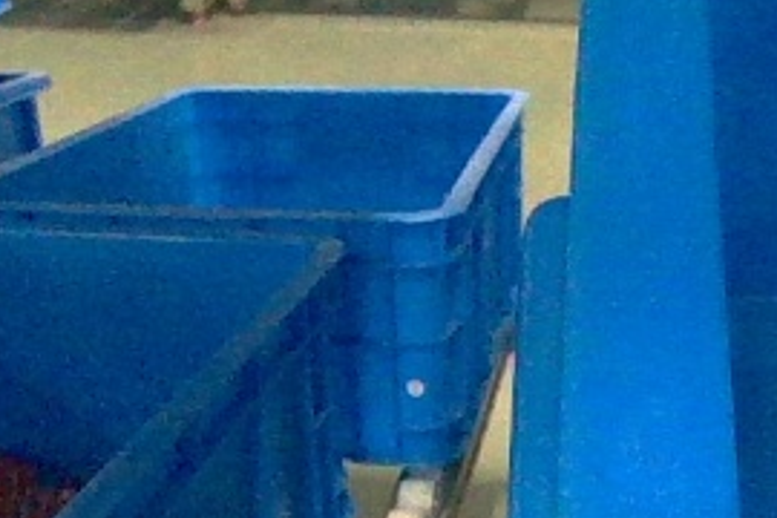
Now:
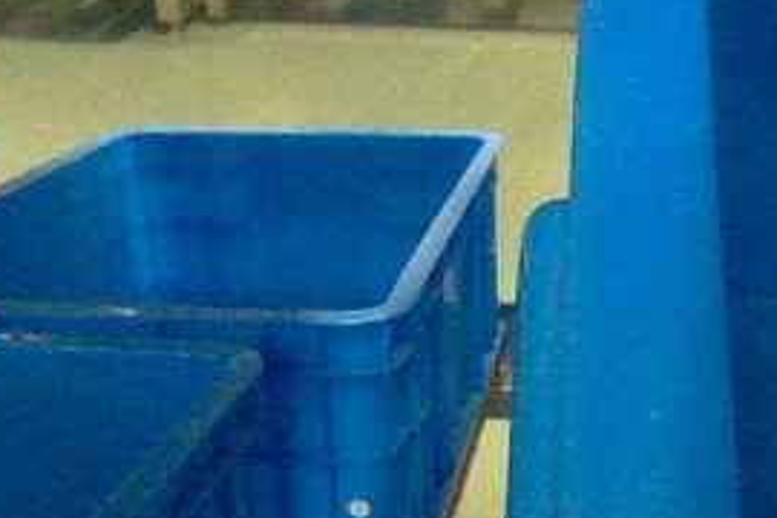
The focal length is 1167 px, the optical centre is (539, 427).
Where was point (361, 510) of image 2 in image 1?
[417, 390]
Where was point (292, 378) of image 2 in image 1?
[361, 271]
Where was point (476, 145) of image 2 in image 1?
[503, 101]
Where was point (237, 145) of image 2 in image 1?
[288, 101]
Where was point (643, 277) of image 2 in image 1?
moved
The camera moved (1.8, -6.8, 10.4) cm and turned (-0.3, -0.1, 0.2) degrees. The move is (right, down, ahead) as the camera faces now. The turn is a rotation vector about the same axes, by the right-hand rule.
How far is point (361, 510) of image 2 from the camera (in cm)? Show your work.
In image 1: (417, 390)
Lens distortion: small
Without the rotation = (417, 390) rotated by (0.3, 0.1, -0.2) degrees = (419, 384)
Disparity in y = 384 − 510 = -126 px
Pixels from centre = 384 − 427 = -43 px
Depth = (focal length × move down − pixels from centre × move ahead) / disparity = (1167 × (-6.8) − (-43) × 10.4) / (-126) = (-7935.6 − (-447.2)) / (-126) = -7488.4 / (-126) = 59.4 cm
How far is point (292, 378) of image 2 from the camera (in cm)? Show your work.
In image 1: (361, 271)
Lens distortion: small
Without the rotation = (361, 271) rotated by (0.3, 0.1, -0.2) degrees = (362, 265)
Disparity in y = 265 − 378 = -113 px
Pixels from centre = 265 − 427 = -162 px
Depth = (focal length × move down − pixels from centre × move ahead) / disparity = (1167 × (-6.8) − (-162) × 10.4) / (-113) = (-7935.6 − (-1684.8)) / (-113) = -6250.8 / (-113) = 55.3 cm
